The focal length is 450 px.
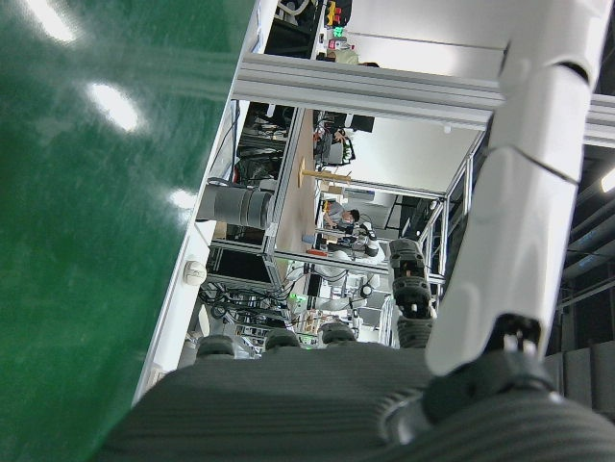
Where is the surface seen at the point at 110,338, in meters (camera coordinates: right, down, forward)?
(-0.095, 0.050, 0.214)

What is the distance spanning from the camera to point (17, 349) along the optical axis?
0.151 metres

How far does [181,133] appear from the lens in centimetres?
25.9

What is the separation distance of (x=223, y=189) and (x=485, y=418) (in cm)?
81.4

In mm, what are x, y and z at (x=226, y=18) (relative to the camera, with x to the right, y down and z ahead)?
(-58, -150, 311)

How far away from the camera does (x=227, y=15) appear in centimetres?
31.2

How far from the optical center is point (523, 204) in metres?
0.108

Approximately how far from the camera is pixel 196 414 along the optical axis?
97 mm

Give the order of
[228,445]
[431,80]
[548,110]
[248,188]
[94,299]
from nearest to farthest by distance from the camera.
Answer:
[228,445] → [548,110] → [94,299] → [431,80] → [248,188]

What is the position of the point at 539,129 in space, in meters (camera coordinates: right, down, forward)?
(0.058, -0.026, 0.111)

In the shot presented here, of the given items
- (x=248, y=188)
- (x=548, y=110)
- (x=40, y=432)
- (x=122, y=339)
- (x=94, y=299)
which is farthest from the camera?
(x=248, y=188)

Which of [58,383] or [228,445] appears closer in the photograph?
[228,445]

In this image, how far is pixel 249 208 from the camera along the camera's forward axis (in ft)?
2.781

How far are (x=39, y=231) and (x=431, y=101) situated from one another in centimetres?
51.6

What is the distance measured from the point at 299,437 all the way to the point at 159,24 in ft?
0.661

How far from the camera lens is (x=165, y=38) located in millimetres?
223

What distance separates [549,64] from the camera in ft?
0.380

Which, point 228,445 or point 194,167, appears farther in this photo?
point 194,167

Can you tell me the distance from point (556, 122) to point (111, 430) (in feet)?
0.427

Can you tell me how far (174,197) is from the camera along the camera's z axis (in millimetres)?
264

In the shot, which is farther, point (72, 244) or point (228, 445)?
point (72, 244)

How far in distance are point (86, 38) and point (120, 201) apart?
0.231ft

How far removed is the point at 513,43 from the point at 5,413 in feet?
0.656
